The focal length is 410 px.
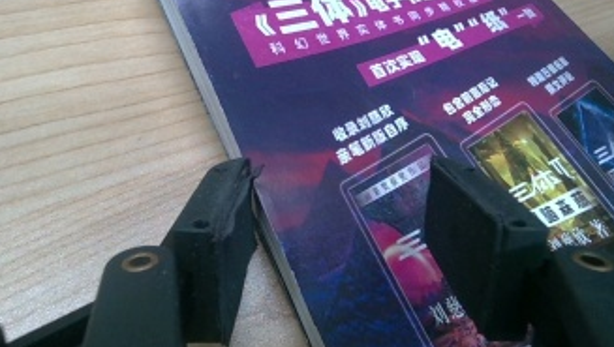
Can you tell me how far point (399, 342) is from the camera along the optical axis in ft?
0.328

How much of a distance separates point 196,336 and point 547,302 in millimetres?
58

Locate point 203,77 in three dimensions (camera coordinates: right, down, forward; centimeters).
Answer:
(-3.1, -2.9, 12.2)

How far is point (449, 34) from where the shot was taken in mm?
167

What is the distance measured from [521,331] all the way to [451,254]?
19mm

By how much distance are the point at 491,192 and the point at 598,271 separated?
22 mm

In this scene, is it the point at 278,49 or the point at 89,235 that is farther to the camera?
the point at 278,49

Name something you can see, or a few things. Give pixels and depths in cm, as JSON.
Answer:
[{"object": "magazine", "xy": [389, 83], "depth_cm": 14.3}]

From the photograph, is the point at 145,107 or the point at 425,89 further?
the point at 425,89

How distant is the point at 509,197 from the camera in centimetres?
7.8

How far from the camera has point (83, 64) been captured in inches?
4.92

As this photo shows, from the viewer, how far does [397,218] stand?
4.58 inches

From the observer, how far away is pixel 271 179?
0.110 meters

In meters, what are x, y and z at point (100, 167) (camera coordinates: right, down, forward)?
(-0.057, -0.002, 0.110)

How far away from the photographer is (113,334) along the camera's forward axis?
0.050 meters

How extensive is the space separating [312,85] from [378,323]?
0.074 meters

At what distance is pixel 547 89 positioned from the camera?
0.545 feet

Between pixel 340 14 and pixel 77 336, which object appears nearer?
pixel 77 336
